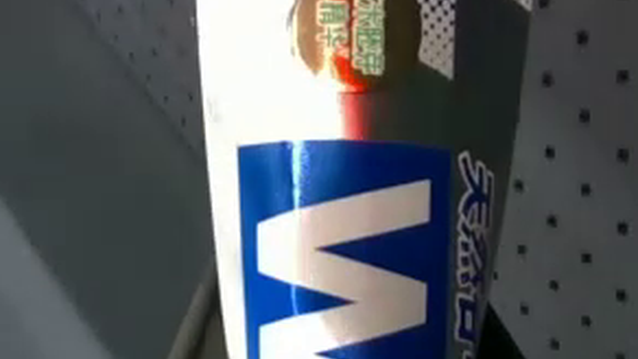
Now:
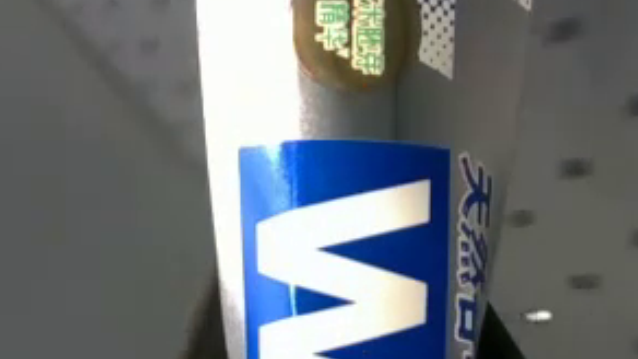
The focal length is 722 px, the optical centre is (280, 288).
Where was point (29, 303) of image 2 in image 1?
[145, 271]
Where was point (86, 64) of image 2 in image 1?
[181, 148]
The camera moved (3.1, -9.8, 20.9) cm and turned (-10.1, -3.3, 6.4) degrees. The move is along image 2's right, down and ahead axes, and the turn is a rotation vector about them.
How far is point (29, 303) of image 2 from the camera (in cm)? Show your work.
Match in image 1: (145, 271)
Lens distortion: small
Without the rotation = (145, 271) rotated by (10.1, 3.3, -6.4) degrees = (177, 156)
Shift in x = 177 - 29 = 148 px
Pixels from centre = 177 - 280 = -103 px
Depth = (focal length · move right - pixels from centre · move ahead) / shift = (722 · 3.1 - (-103) · 20.9) / 148 = (2238.2 - (-2152.7)) / 148 = 4390.9 / 148 = 29.7 cm
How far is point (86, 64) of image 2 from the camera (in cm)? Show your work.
Match in image 1: (181, 148)
Lens distortion: small
Without the rotation = (181, 148) rotated by (10.1, 3.3, -6.4) degrees = (196, 22)
Shift in x = 196 - 86 = 110 px
Pixels from centre = 196 - 280 = -84 px
Depth = (focal length · move right - pixels from centre · move ahead) / shift = (722 · 3.1 - (-84) · 20.9) / 110 = (2238.2 - (-1755.6)) / 110 = 3993.8 / 110 = 36.3 cm
